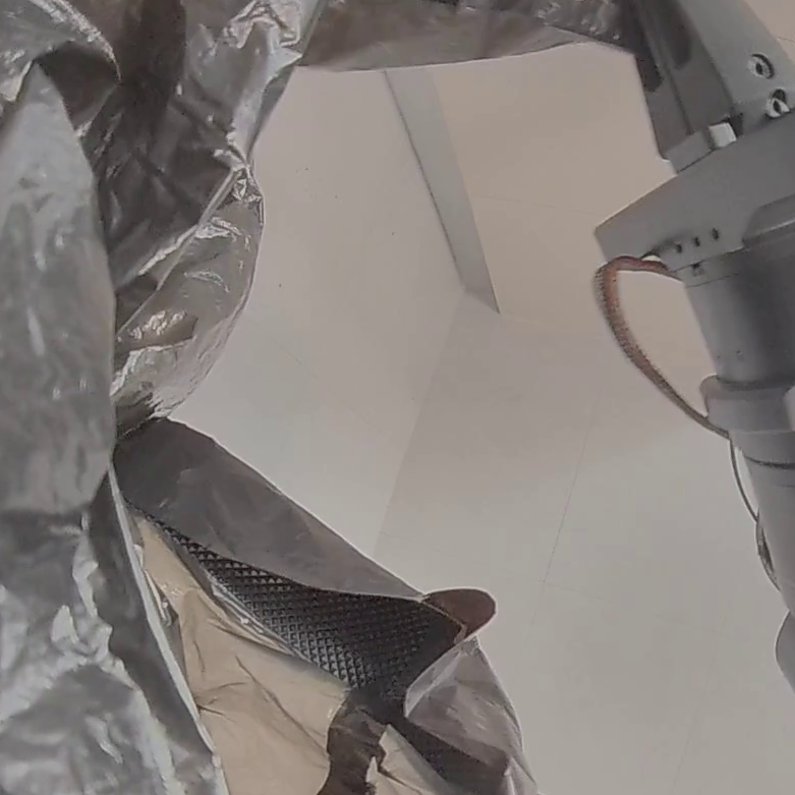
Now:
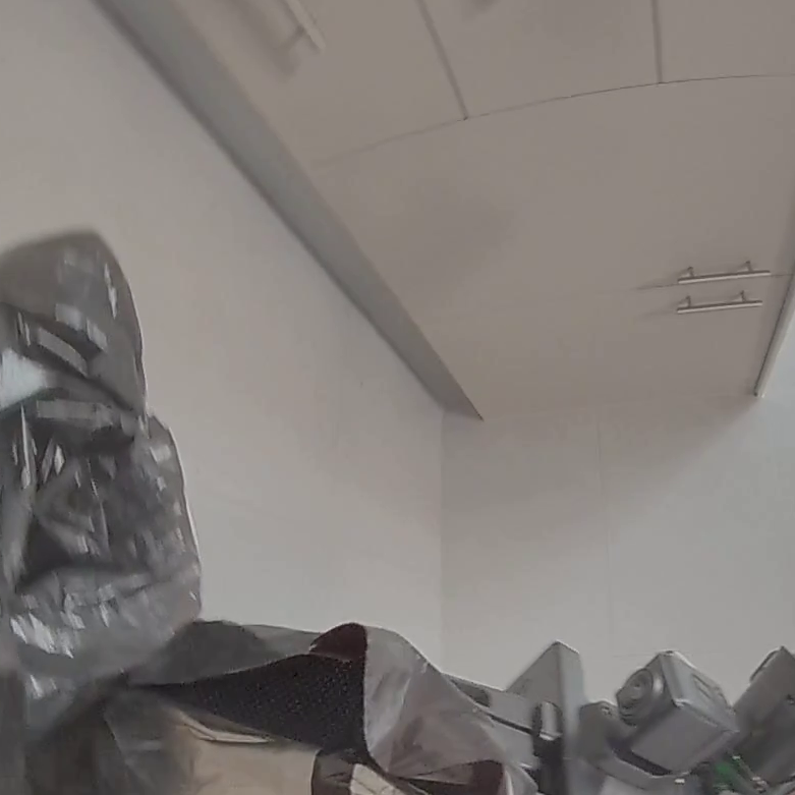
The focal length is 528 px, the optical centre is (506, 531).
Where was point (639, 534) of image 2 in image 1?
[610, 478]
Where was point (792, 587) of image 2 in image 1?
[735, 581]
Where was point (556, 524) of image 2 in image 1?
[534, 440]
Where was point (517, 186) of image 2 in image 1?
[617, 89]
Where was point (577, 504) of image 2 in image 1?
[561, 428]
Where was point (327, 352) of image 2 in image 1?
[367, 190]
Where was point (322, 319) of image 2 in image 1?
[374, 155]
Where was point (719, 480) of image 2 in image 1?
[704, 455]
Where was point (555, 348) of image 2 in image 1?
[594, 268]
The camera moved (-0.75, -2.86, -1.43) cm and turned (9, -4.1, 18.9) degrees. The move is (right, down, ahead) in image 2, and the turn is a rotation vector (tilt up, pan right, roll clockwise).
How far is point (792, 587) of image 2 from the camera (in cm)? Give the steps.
In image 1: (735, 581)
Lens distortion: too large to triangulate
Depth by eye ≈ 102.9 cm
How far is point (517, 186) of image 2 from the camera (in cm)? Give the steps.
In image 1: (617, 89)
Lens distortion: too large to triangulate
Depth by eye ≈ 62.0 cm
